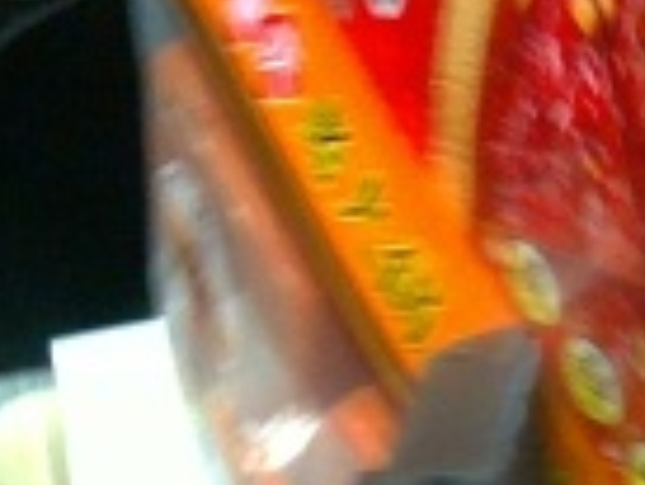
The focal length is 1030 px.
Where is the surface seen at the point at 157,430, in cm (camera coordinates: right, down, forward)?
(-7.6, 9.2, 51.9)

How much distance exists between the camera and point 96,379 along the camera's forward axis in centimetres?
56.7

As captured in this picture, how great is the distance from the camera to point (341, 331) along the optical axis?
0.507 feet

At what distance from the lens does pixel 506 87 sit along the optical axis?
11.8 cm

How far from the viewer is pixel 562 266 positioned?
0.102m

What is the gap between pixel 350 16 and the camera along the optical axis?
13.9 cm

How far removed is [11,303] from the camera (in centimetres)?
153.2

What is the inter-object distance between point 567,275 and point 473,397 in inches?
0.60

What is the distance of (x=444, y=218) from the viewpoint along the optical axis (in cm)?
13.4

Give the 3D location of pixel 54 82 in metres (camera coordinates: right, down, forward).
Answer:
(-0.315, -0.191, 1.416)

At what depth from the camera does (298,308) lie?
0.162 meters

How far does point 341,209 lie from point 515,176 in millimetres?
34

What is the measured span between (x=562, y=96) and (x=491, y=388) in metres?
0.033

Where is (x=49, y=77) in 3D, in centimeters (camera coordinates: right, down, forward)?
(-32.0, -19.6, 141.3)

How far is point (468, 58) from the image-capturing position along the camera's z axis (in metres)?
0.123
